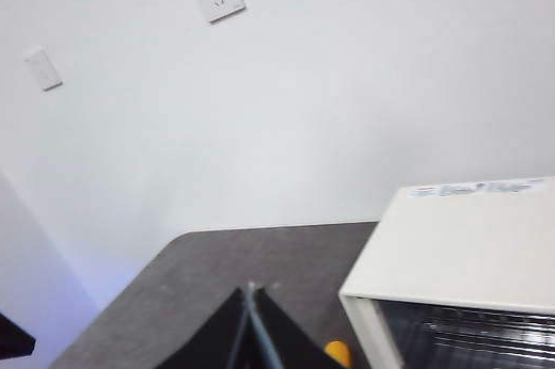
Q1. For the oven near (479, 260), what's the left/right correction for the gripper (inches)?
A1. 8.6 right

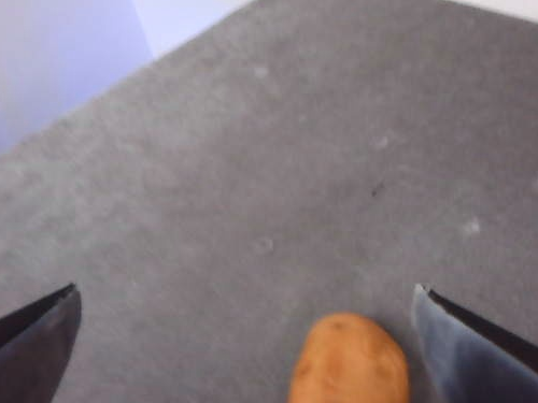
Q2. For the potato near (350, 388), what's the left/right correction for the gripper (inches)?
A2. 1.9 right

